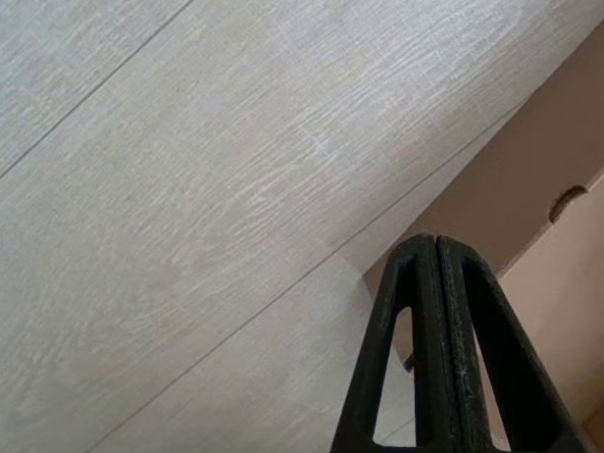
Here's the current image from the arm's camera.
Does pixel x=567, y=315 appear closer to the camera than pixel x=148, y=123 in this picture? No.
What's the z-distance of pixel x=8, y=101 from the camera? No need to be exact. 43 centimeters.
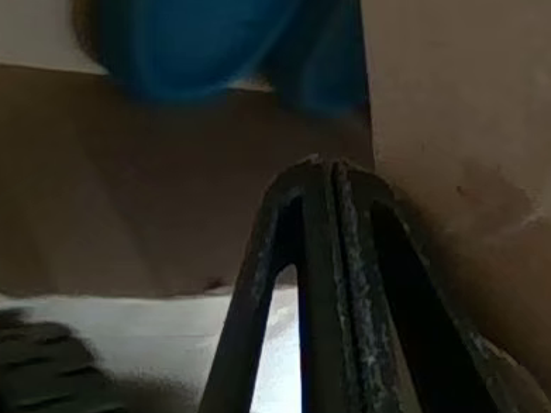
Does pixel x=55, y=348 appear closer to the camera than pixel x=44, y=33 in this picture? No.
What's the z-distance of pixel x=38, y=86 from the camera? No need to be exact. 37 centimeters.
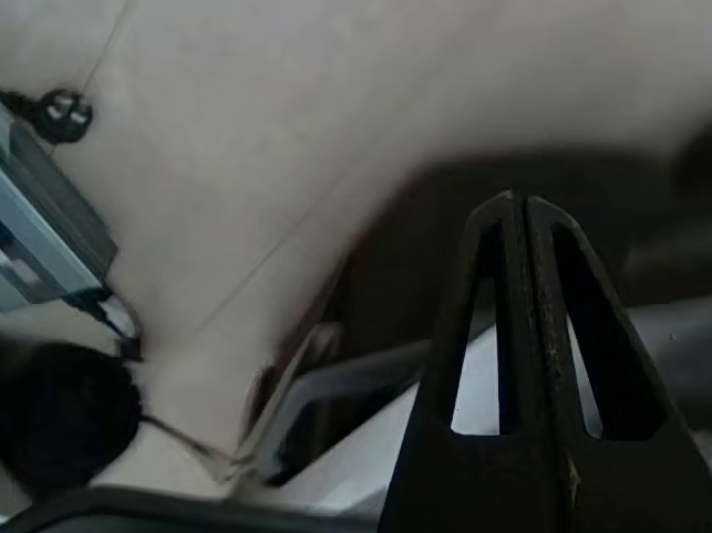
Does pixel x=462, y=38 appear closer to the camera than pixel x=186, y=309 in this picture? Yes.
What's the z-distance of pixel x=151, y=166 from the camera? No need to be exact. 64 centimeters.
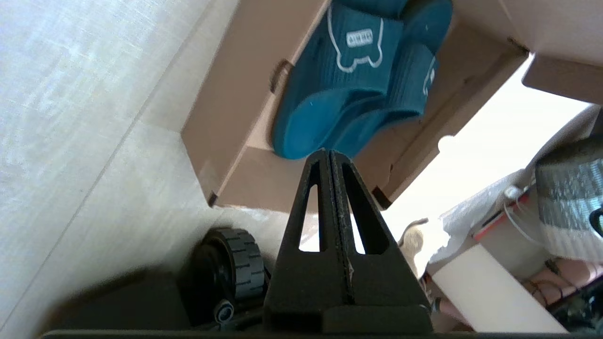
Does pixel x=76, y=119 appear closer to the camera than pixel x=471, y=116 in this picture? Yes.
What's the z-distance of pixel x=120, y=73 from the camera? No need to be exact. 31 centimeters.
